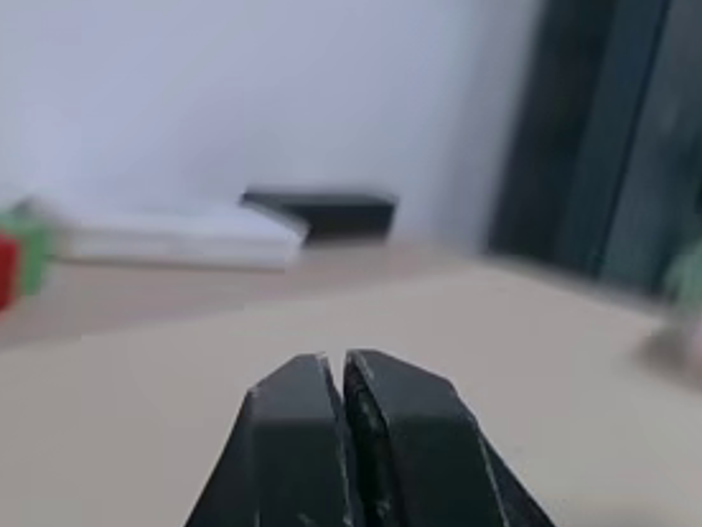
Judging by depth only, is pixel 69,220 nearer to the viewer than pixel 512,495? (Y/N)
N
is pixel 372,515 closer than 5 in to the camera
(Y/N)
Y
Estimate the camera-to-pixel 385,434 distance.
3.0 in
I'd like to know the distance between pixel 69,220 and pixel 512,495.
24.0 in
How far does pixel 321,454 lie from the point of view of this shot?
3.0 in
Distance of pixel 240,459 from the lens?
2.9 in
